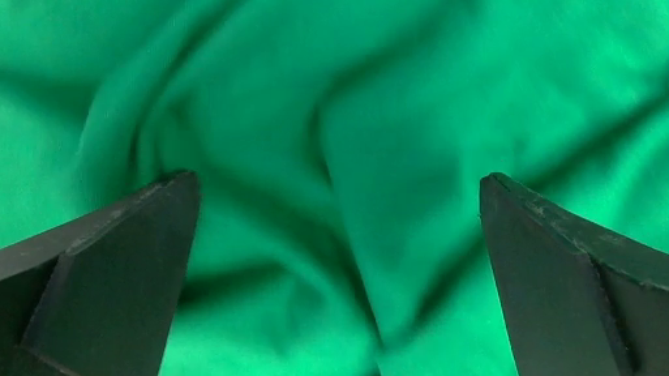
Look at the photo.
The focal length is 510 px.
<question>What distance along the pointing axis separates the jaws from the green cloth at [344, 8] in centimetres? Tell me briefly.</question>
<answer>Roughly 3 cm.</answer>
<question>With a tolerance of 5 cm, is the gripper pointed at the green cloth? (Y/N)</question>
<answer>Y</answer>
